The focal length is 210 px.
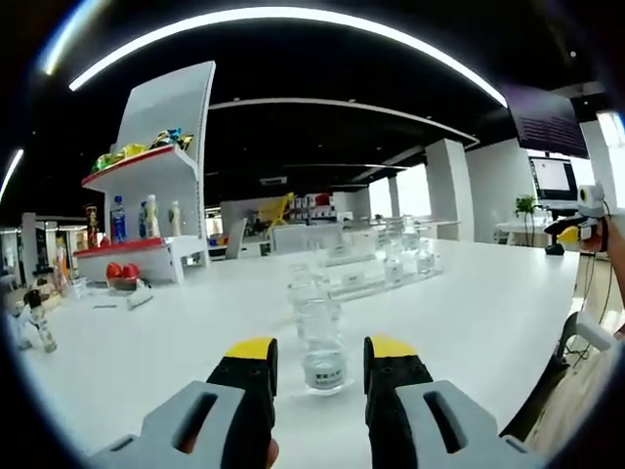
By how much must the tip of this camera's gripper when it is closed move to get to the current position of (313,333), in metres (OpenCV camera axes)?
(-0.002, 0.030, 0.037)

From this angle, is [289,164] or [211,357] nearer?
[211,357]

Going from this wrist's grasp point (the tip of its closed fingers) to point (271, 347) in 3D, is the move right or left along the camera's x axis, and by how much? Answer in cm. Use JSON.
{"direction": "left", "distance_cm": 2.1}

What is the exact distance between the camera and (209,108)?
2.19 m

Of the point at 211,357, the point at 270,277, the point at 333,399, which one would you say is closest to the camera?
the point at 333,399

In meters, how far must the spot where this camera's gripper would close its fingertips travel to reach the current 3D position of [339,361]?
0.07

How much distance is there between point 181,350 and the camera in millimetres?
219

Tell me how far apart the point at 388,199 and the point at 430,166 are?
1653mm

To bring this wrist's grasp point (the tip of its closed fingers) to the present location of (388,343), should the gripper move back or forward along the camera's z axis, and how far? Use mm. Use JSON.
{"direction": "back", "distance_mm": 39}

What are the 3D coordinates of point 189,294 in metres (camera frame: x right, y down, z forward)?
(-0.366, 0.161, 0.488)

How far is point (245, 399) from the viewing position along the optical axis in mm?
51

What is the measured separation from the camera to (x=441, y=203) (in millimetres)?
4039

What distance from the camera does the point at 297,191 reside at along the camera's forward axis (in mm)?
5953

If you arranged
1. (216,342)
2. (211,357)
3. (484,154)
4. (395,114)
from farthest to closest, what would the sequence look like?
(484,154) → (395,114) → (216,342) → (211,357)

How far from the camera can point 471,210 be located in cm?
373.4

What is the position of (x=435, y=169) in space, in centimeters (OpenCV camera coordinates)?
(268.7, -158.0, 406.4)

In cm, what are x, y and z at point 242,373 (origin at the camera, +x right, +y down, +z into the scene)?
(-3.1, 5.5, 6.7)

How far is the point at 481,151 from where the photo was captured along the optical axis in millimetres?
3693

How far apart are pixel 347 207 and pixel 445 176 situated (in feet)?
9.45

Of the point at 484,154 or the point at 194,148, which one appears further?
the point at 484,154

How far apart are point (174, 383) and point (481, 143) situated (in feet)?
19.72

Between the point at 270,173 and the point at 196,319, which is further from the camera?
the point at 270,173

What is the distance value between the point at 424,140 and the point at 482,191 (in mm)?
2036

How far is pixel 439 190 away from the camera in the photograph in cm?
404.2

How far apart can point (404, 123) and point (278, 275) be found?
399.2 centimetres

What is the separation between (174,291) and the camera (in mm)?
513

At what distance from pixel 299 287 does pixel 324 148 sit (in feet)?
15.26
